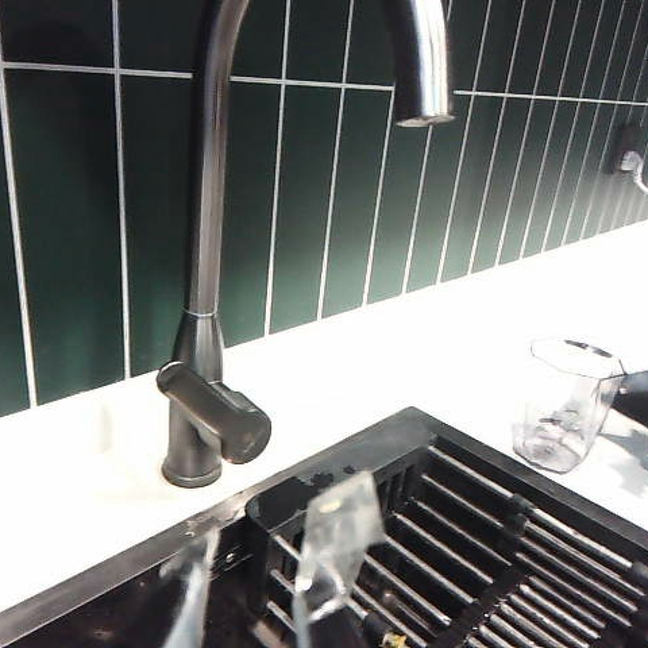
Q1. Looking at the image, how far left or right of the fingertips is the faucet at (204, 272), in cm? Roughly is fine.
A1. For the fingers to line up with the faucet at (204, 272), the hand should shift 7 cm to the left.

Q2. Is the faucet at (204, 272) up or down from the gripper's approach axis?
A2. In the tool frame, the vertical direction toward the faucet at (204, 272) is down.

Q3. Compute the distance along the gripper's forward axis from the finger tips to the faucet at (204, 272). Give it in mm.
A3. Depth-wise, along the approach, the faucet at (204, 272) lies in front of the fingers by 321 mm.

